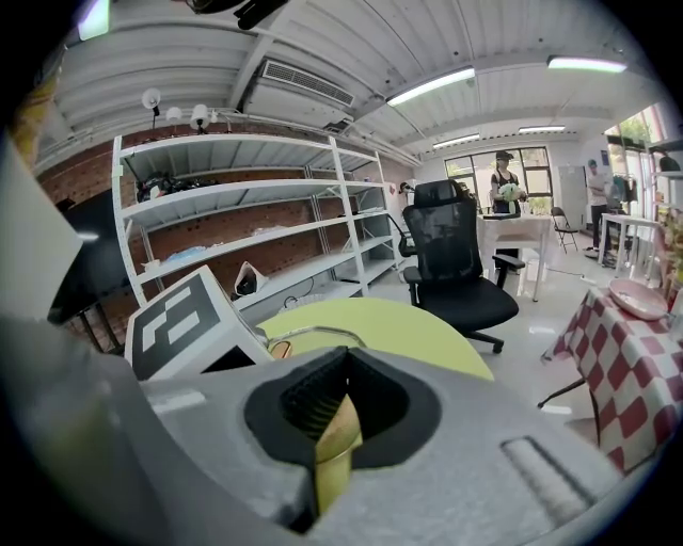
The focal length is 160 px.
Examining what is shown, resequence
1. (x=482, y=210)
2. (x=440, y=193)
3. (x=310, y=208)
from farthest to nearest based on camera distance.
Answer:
1. (x=482, y=210)
2. (x=310, y=208)
3. (x=440, y=193)

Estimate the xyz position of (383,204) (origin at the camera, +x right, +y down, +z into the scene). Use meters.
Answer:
(0.648, -1.060, 2.549)

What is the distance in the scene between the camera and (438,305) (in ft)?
2.597

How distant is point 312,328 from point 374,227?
8.683 ft

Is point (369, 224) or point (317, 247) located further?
point (369, 224)

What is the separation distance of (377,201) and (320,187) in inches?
49.98

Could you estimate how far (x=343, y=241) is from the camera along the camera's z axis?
264.7cm

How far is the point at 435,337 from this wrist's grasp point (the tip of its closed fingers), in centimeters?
26.4

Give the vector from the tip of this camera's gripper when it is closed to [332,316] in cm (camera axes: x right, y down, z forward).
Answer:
(-2.7, 8.2, 33.3)

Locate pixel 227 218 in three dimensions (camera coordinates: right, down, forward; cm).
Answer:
(-123.6, -52.9, 146.1)

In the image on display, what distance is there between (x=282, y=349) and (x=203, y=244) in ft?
5.654

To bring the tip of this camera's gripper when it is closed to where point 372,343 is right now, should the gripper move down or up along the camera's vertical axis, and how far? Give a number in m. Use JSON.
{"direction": "down", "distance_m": 0.100}

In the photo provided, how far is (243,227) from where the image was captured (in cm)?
159.5

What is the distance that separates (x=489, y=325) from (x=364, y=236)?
2.534m

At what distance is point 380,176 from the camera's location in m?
2.355

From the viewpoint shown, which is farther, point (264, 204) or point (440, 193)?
point (264, 204)

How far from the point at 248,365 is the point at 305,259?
2.204m

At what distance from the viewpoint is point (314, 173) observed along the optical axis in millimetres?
2169

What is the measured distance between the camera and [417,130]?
280.7 centimetres

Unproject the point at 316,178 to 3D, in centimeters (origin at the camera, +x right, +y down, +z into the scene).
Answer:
(-41.6, -132.3, 220.1)

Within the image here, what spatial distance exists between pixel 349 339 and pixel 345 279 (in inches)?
80.72

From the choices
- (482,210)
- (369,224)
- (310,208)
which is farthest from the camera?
(482,210)

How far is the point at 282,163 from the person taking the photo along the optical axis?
1.702 metres

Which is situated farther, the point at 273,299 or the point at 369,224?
the point at 369,224

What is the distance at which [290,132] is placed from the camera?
6.086 ft

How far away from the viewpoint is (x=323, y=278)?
2.388 m

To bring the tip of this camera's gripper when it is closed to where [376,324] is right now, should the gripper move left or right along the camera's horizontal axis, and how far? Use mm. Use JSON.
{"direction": "right", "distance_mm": 81}
